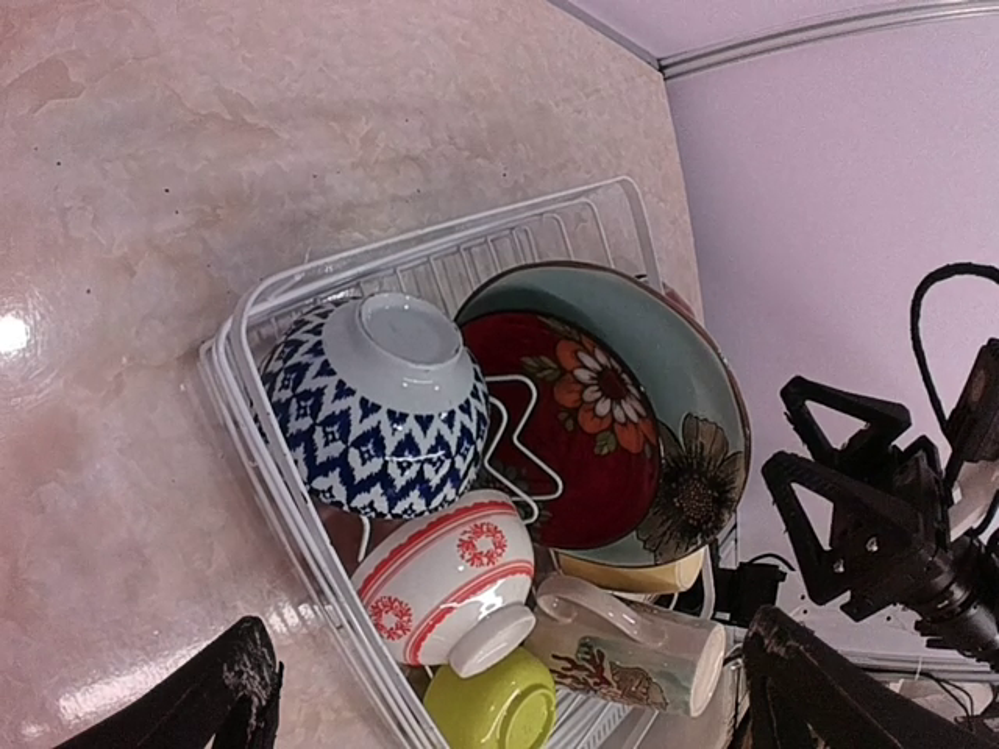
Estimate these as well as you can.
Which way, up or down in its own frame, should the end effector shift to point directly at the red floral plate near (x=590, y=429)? down
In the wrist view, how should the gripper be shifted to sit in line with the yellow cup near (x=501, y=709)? 0.0 centimeters to the left; 24.0 centimeters down
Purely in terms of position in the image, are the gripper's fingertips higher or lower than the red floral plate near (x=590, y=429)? lower
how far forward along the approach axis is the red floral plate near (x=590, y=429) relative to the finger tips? 18.9 centimeters
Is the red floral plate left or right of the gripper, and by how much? 4.8 centimeters to the right
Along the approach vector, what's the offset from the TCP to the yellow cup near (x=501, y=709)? 12.1 centimeters
